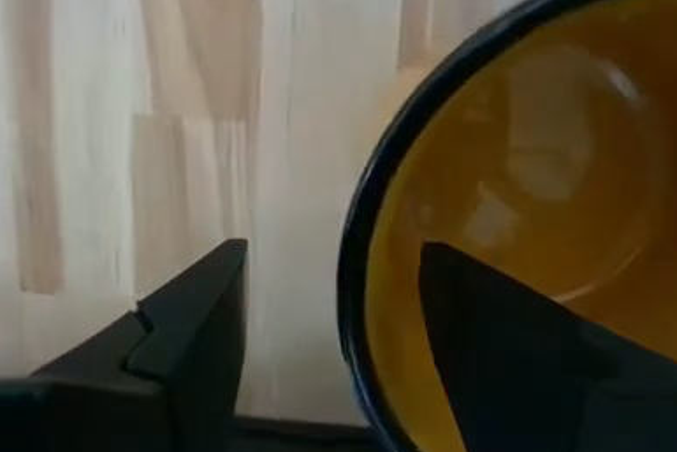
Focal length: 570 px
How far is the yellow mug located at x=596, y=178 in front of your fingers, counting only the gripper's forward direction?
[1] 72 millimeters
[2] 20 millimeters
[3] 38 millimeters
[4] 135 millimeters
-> 1
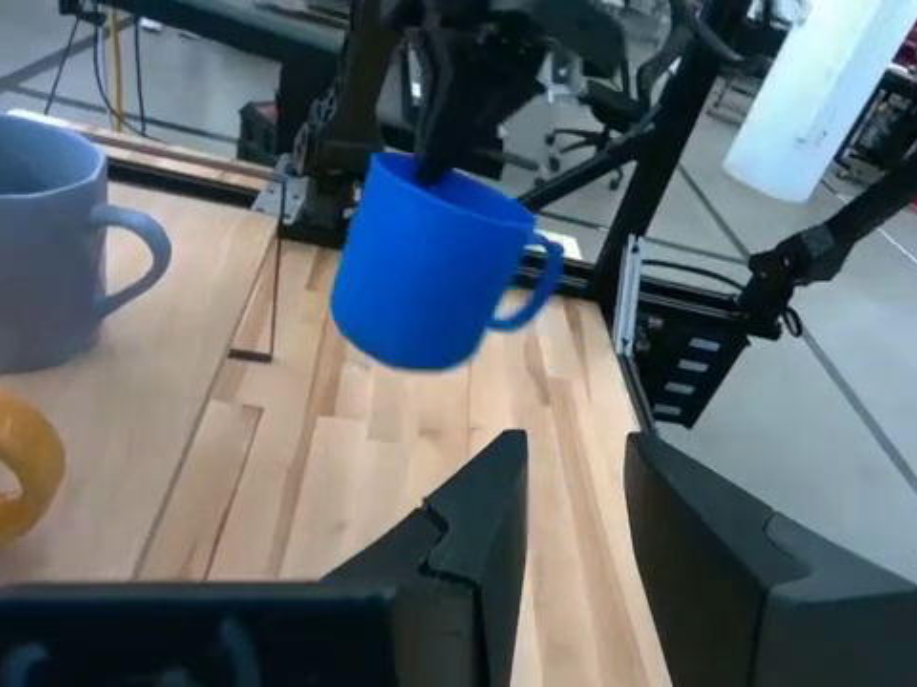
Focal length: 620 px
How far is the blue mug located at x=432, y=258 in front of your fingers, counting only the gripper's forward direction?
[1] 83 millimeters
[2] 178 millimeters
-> 2
